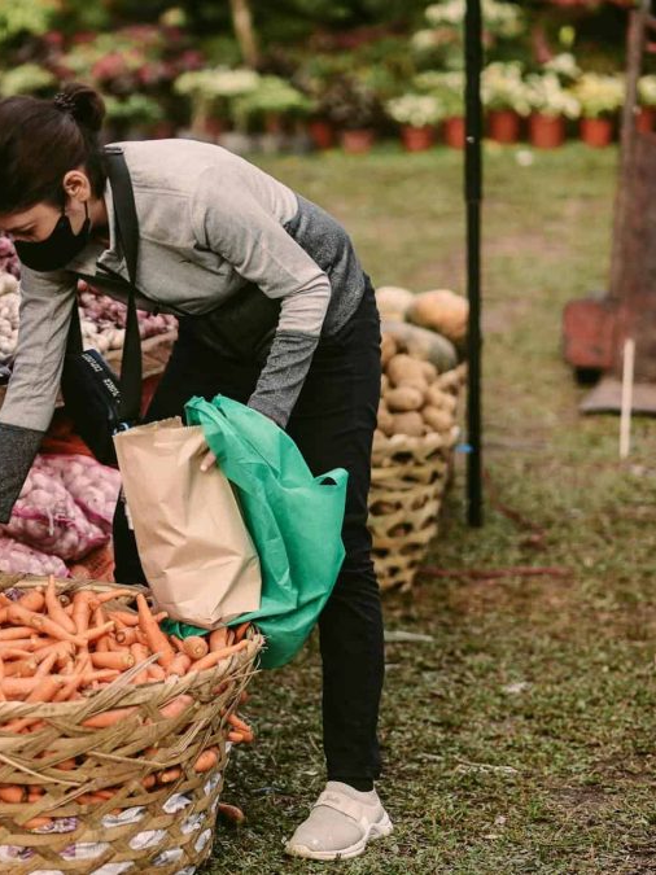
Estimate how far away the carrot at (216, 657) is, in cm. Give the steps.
Endpoints: (190, 670), (243, 644)
True size ≈ 11.1 cm
Size in the image = √((243 - 190)² + (670 - 644)²) = 59 px
Focal length ≈ 1510 px
Depth = focal length × true size / size in the image = 1510 × 11.1 / 59 = 284.1 cm
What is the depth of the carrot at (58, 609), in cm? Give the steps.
Endpoints: (48, 577), (72, 633)
True size ≈ 12.7 cm
Size in the image = √((72 - 48)² + (633 - 577)²) = 61 px
Depth = focal length × true size / size in the image = 1510 × 12.7 / 61 = 314.4 cm
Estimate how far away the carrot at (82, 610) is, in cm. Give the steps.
Endpoints: (81, 591), (81, 632)
True size ≈ 8.6 cm
Size in the image = 632 - 591 = 41 px
Depth = focal length × true size / size in the image = 1510 × 8.6 / 41 = 316.7 cm
